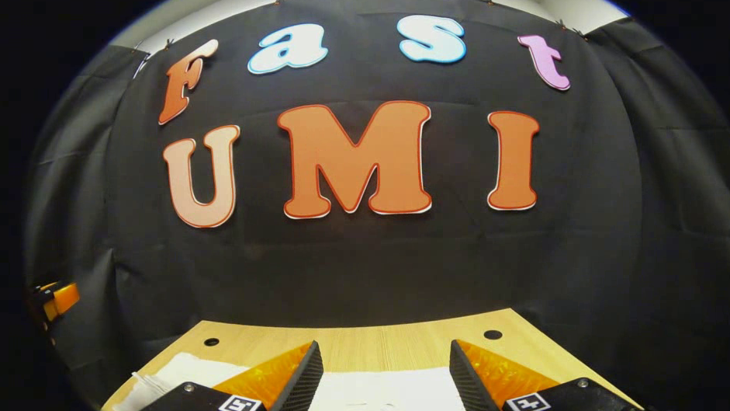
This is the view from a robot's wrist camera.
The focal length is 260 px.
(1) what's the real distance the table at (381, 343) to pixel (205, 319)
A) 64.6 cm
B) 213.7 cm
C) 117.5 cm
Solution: A
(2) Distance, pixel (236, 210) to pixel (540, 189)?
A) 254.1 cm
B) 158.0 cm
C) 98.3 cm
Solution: C
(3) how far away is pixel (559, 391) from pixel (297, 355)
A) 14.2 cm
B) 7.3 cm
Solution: A
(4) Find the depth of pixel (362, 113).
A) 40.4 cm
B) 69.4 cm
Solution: B
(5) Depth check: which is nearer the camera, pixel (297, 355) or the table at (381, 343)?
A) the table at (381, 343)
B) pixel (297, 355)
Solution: B
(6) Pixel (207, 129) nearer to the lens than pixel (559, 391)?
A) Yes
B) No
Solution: B
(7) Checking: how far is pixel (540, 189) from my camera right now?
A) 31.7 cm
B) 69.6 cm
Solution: B
